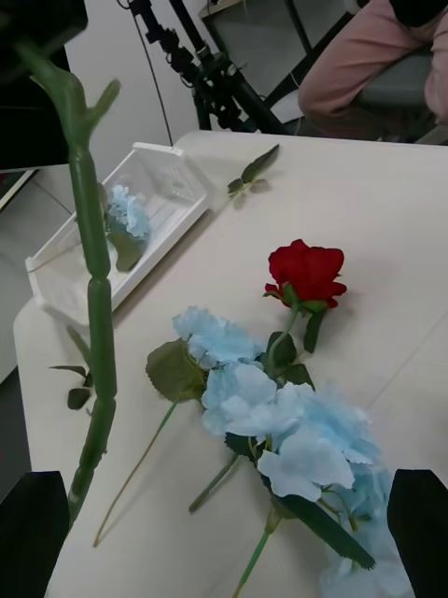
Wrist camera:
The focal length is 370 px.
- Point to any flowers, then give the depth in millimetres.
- (x=253, y=173), 684 millimeters
